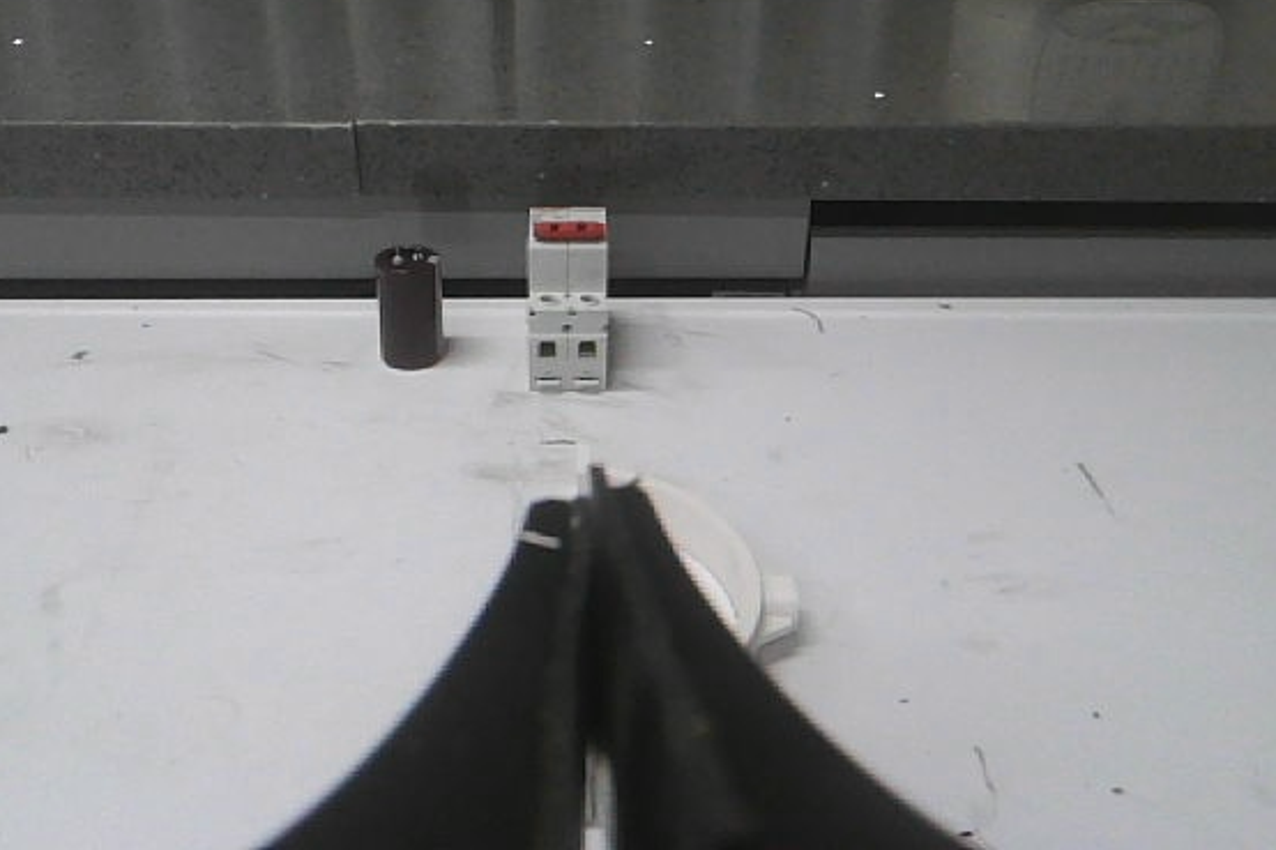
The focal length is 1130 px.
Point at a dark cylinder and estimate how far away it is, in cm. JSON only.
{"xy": [406, 307], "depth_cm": 51.5}
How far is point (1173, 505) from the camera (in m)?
0.435
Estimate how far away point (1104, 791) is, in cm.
31.7
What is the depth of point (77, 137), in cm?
55.5
